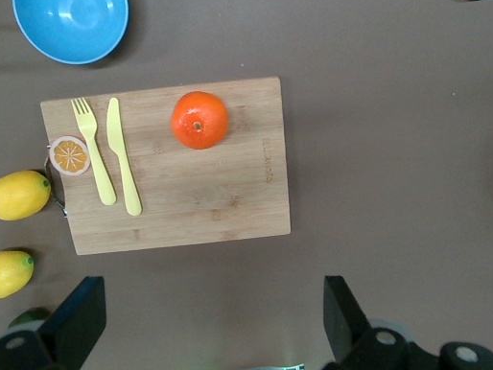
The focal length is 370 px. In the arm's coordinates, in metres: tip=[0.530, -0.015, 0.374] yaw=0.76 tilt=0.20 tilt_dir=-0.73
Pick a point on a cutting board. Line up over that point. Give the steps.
Cutting board: at (220, 193)
Going straight down, the gripper lands at: (226, 120)
Error right in the picture ≈ -0.014 m
Error up in the picture ≈ -0.116 m
Picture right, in the arm's axes = (cos(yaw), sin(yaw)) = (cos(0.76), sin(0.76)) = (0.725, 0.689)
Picture up, in the arm's axes = (-sin(yaw), cos(yaw)) = (-0.689, 0.725)
Move = error right × picture right + error up × picture up = -0.014 × (0.725, 0.689) + (-0.116) × (-0.689, 0.725) = (0.070, -0.094) m
New position = tip + move = (0.530, -0.015) + (0.070, -0.094) = (0.600, -0.109) m
Distance to move = √(0.070² + (-0.094)²) = 0.117 m
Already lined up (within 0.02 m)? 0.117 ≥ 0.02, so no
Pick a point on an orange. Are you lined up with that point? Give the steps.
Orange: at (199, 123)
Going straight down, the gripper lands at: (226, 120)
Error right in the picture ≈ -0.034 m
Error up in the picture ≈ 0.002 m
Picture right, in the arm's axes = (cos(yaw), sin(yaw)) = (cos(0.76), sin(0.76)) = (0.725, 0.689)
Picture up, in the arm's axes = (-sin(yaw), cos(yaw)) = (-0.689, 0.725)
Move = error right × picture right + error up × picture up = -0.034 × (0.725, 0.689) + 0.002 × (-0.689, 0.725) = (-0.026, -0.022) m
New position = tip + move = (0.530, -0.015) + (-0.026, -0.022) = (0.504, -0.037) m
Distance to move = √((-0.026)² + (-0.022)²) = 0.034 m
Lined up (within 0.02 m)? 0.034 ≥ 0.02, so no
